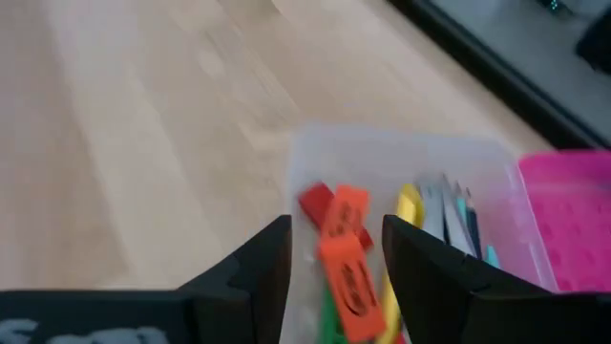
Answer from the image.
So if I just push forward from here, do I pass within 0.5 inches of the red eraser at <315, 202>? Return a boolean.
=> false
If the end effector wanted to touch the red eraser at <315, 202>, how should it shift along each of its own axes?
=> 0.2 inches to the left, 1.0 inches down and 2.8 inches forward
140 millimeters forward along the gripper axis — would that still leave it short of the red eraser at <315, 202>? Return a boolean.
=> false
